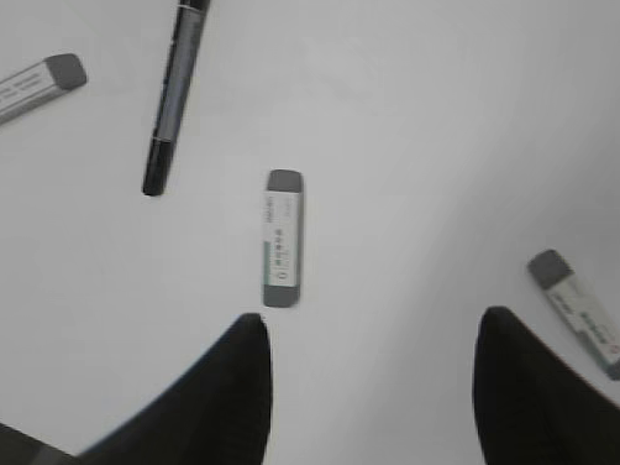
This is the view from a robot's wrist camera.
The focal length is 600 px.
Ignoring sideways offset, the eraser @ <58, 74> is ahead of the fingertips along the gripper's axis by 192 mm.
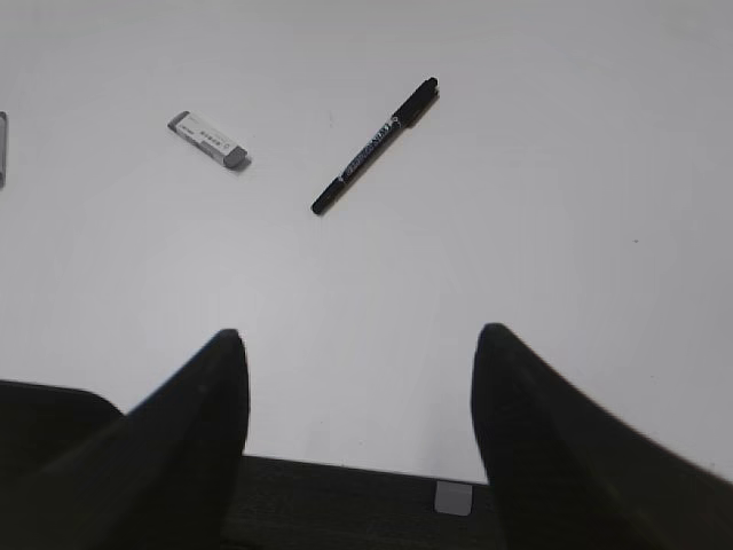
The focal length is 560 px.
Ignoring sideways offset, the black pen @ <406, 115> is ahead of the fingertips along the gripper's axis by 299 mm.
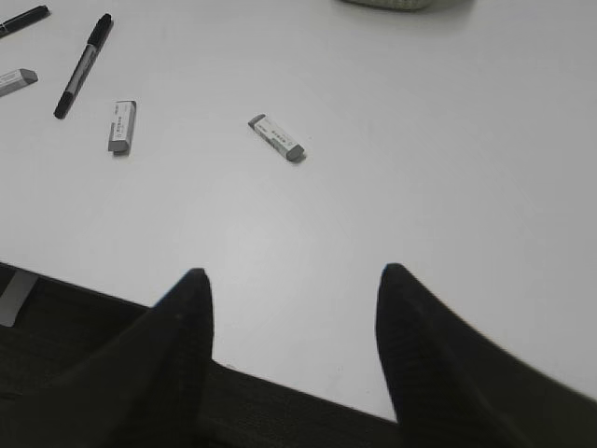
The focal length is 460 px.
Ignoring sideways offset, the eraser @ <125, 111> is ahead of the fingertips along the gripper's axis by 331 mm.
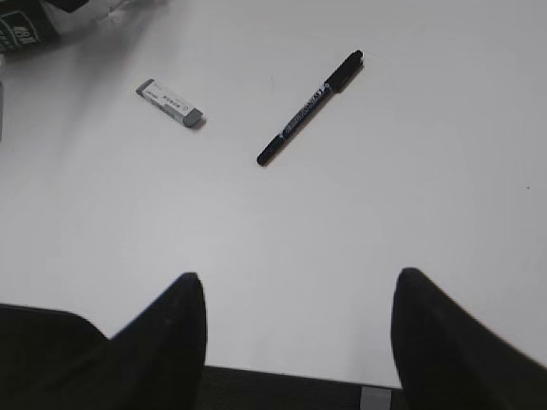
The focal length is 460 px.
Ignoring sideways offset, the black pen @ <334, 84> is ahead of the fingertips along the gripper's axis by 298 mm.
